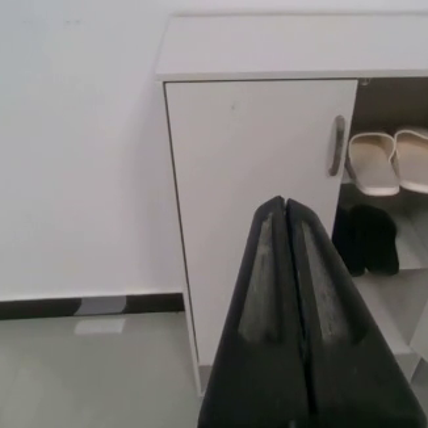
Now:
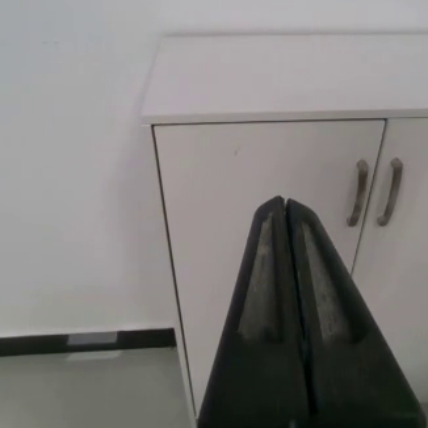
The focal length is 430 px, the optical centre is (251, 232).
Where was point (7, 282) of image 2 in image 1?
[28, 246]
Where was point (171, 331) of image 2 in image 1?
[179, 296]
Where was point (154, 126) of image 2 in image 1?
[165, 83]
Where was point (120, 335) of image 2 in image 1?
[129, 299]
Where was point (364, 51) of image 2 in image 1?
[346, 29]
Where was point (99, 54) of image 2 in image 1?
[116, 33]
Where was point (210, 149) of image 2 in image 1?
[213, 104]
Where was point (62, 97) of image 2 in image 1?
[83, 72]
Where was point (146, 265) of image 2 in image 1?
[154, 231]
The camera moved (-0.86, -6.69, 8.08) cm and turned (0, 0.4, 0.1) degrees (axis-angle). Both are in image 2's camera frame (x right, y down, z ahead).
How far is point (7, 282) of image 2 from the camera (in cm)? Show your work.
Same point in image 1: (28, 246)
Lens distortion: small
Corrected for the turn = (28, 246) rotated by (0, -0.4, -0.1) degrees = (24, 246)
Parallax in y = 246 - 282 = -36 px
Pixels from centre = 246 - 232 = 14 px
Depth = (focal length * move down - pixels from centre * move ahead) / parallax = (430 * (-6.69) - 14 * 8.08) / (-36) = (-2876.7 - 113.12) / (-36) = -2989.82 / (-36) = 83.1 cm
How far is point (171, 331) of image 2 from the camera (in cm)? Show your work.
Same point in image 1: (179, 296)
Lens distortion: small
Corrected for the turn = (179, 296) rotated by (0, -0.4, -0.1) degrees = (176, 296)
Parallax in y = 296 - 331 = -35 px
Pixels from centre = 296 - 232 = 64 px
Depth = (focal length * move down - pixels from centre * move ahead) / parallax = (430 * (-6.69) - 64 * 8.08) / (-35) = (-2876.7 - 517.12) / (-35) = -3393.82 / (-35) = 97.0 cm
